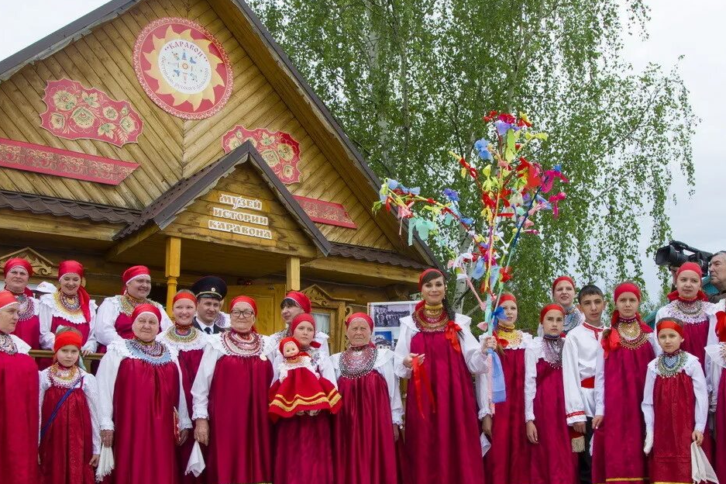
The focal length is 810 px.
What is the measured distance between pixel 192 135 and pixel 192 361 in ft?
18.6

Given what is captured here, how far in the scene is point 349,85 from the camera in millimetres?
17701

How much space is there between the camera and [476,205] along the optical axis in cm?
1625

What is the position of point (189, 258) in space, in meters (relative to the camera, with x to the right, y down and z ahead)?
(-2.41, 0.23, 11.25)

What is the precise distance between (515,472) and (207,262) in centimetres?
625

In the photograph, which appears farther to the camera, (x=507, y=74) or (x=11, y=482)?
(x=507, y=74)

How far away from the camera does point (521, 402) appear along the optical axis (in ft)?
21.9

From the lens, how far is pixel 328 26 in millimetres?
17015

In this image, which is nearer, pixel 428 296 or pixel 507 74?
pixel 428 296

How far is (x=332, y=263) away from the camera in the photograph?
40.9 ft

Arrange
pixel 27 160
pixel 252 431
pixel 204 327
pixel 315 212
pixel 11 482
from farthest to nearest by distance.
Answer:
pixel 315 212, pixel 27 160, pixel 204 327, pixel 252 431, pixel 11 482

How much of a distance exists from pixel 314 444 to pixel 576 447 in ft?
6.84

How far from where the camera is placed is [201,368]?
6.34 metres

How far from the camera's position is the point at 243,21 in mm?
12219

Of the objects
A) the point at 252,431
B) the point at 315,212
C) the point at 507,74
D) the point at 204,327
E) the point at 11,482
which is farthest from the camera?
the point at 507,74

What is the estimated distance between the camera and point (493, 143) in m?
7.04

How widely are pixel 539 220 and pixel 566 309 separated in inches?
339

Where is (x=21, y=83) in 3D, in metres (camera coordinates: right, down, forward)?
(-4.30, -1.99, 10.26)

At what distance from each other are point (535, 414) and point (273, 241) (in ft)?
16.6

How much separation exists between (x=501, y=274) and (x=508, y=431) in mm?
1352

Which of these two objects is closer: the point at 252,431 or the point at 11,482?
the point at 11,482

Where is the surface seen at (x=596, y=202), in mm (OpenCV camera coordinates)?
(4879, -833, 16912)

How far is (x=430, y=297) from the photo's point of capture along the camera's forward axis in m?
6.65
